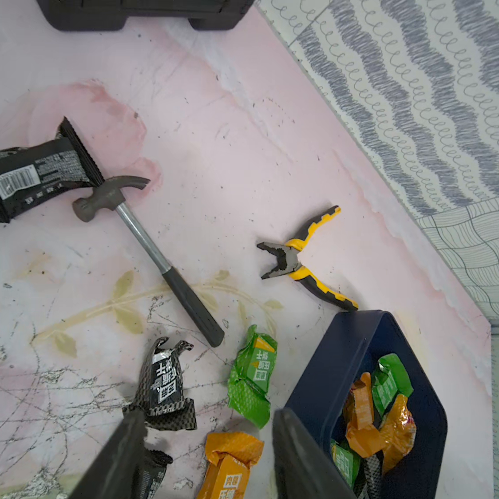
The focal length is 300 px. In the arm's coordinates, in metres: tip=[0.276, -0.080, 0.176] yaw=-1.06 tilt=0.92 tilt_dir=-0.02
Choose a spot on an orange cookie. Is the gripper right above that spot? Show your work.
Orange cookie: pixel (224, 480)
Going straight down, the gripper lands at: (91, 385)
Offset right in the image ≈ 0.108 m
Offset up in the image ≈ -0.072 m
Image right, in the arm's axes = (cos(yaw), sin(yaw)) = (cos(-1.06), sin(-1.06)) = (0.489, -0.872)
Image up, in the arm's axes = (-sin(yaw), cos(yaw)) = (0.872, 0.489)
Move = offset right · image right + offset up · image up = 0.108 · (0.489, -0.872) + (-0.072) · (0.872, 0.489) = (-0.010, -0.129) m
Goal = tip + move = (0.276, -0.080) + (-0.010, -0.129) = (0.266, -0.209) m
Length of the move = √((-0.010)² + (-0.129)²) = 0.129 m
Lined up (within 0.02 m)? 0.129 ≥ 0.02, so no
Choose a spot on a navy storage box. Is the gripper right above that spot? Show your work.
Navy storage box: pixel (343, 359)
Going straight down, the gripper lands at: (91, 385)
Offset right in the image ≈ 0.242 m
Offset up in the image ≈ 0.015 m
Image right, in the arm's axes = (cos(yaw), sin(yaw)) = (cos(-1.06), sin(-1.06)) = (0.489, -0.872)
Image up, in the arm's axes = (-sin(yaw), cos(yaw)) = (0.872, 0.489)
Move = offset right · image right + offset up · image up = 0.242 · (0.489, -0.872) + 0.015 · (0.872, 0.489) = (0.131, -0.204) m
Goal = tip + move = (0.276, -0.080) + (0.131, -0.204) = (0.407, -0.284) m
Length of the move = √(0.131² + (-0.204)²) = 0.242 m
Lined up (within 0.02 m)? 0.242 ≥ 0.02, so no
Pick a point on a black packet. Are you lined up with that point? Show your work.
Black packet: pixel (28, 172)
Going straight down, the gripper lands at: (91, 385)
Offset right in the image ≈ -0.062 m
Offset up in the image ≈ 0.131 m
Image right, in the arm's axes = (cos(yaw), sin(yaw)) = (cos(-1.06), sin(-1.06)) = (0.489, -0.872)
Image up, in the arm's axes = (-sin(yaw), cos(yaw)) = (0.872, 0.489)
Move = offset right · image right + offset up · image up = -0.062 · (0.489, -0.872) + 0.131 · (0.872, 0.489) = (0.084, 0.118) m
Goal = tip + move = (0.276, -0.080) + (0.084, 0.118) = (0.360, 0.038) m
Length of the move = √(0.084² + 0.118²) = 0.145 m
Lined up (within 0.02 m)? 0.145 ≥ 0.02, so no
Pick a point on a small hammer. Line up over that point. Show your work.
Small hammer: pixel (144, 239)
Going straight down, the gripper lands at: (91, 385)
Offset right in the image ≈ 0.027 m
Offset up in the image ≈ 0.108 m
Image right, in the arm's axes = (cos(yaw), sin(yaw)) = (cos(-1.06), sin(-1.06)) = (0.489, -0.872)
Image up, in the arm's axes = (-sin(yaw), cos(yaw)) = (0.872, 0.489)
Move = offset right · image right + offset up · image up = 0.027 · (0.489, -0.872) + 0.108 · (0.872, 0.489) = (0.107, 0.029) m
Goal = tip + move = (0.276, -0.080) + (0.107, 0.029) = (0.383, -0.051) m
Length of the move = √(0.107² + 0.029²) = 0.111 m
Lined up already (within 0.02 m)? 0.111 ≥ 0.02, so no
